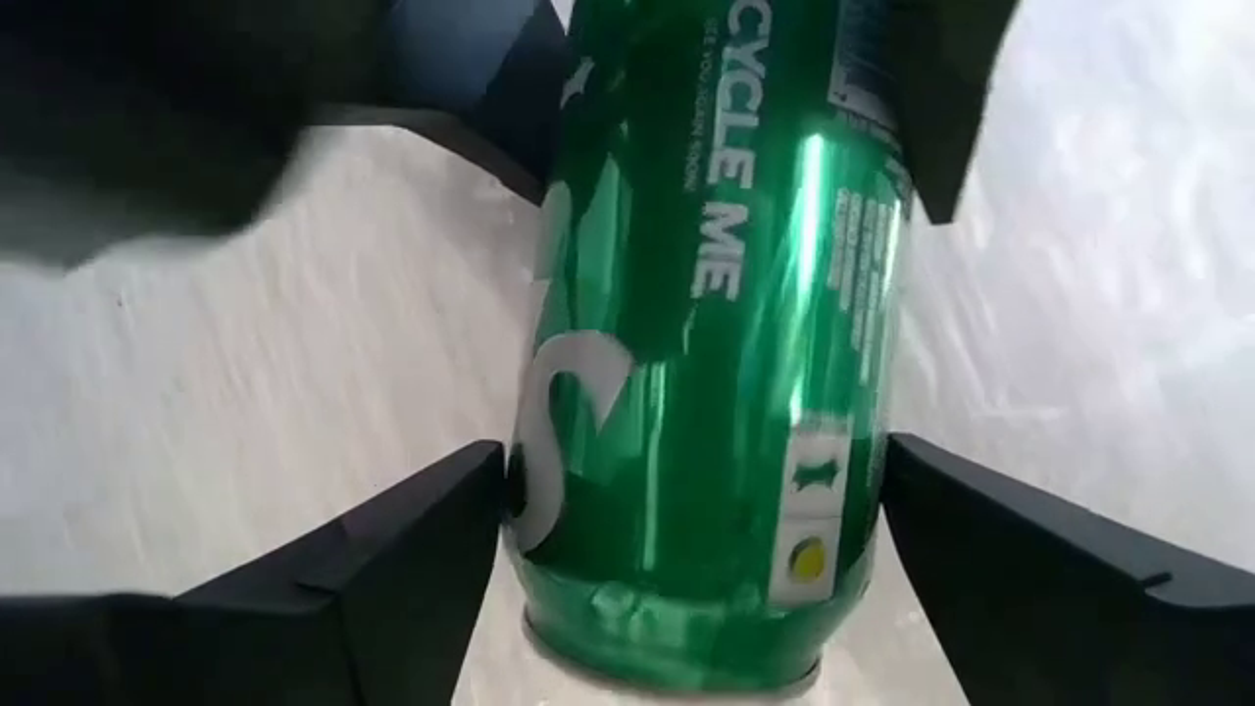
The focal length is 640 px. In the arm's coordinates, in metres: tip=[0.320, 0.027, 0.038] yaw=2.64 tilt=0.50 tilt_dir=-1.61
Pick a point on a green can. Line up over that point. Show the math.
Green can: at (695, 459)
Going straight down, the gripper lands at: (698, 462)
Error right in the image ~ 0.003 m
Error up in the image ~ 0.003 m
Image right, in the arm's axes = (cos(yaw), sin(yaw)) = (cos(2.64), sin(2.64)) = (-0.877, 0.481)
Image up, in the arm's axes = (-sin(yaw), cos(yaw)) = (-0.481, -0.877)
Move = error right * image right + error up * image up = 0.003 * (-0.877, 0.481) + 0.003 * (-0.481, -0.877) = (-0.004, -0.001) m
Target = tip + move = (0.320, 0.027) + (-0.004, -0.001) = (0.316, 0.026) m
Length of the move = sqrt((-0.004)**2 + (-0.001)**2) = 0.004 m
Lined up before moving (within 0.02 m)? 0.004 < 0.02, so yes
